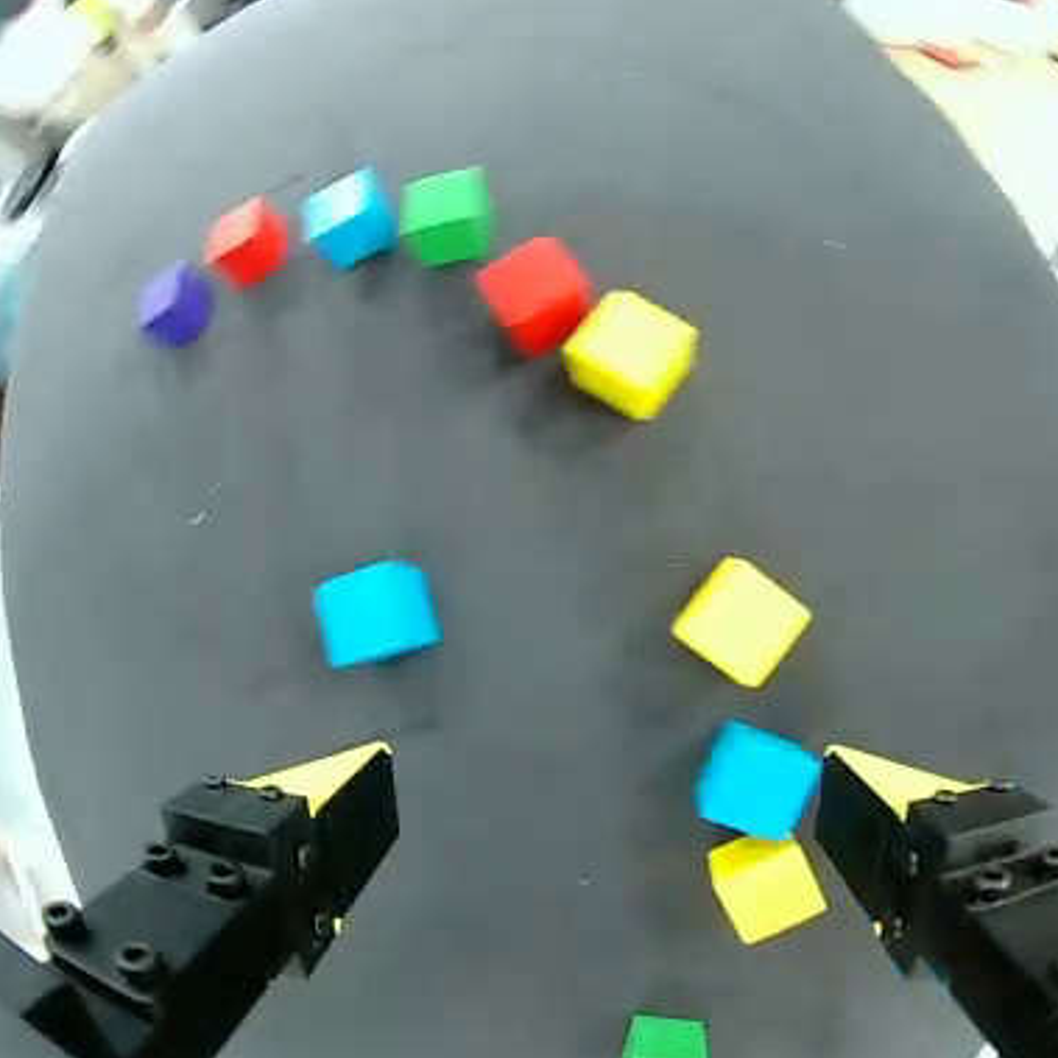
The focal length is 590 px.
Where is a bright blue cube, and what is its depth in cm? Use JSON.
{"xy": [757, 780], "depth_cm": 17.2}
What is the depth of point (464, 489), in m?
0.23
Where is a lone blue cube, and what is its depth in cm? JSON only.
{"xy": [375, 612], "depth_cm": 19.3}
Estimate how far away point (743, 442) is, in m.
0.22
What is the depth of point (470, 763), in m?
0.21
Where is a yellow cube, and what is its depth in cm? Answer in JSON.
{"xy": [766, 886], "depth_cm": 16.9}
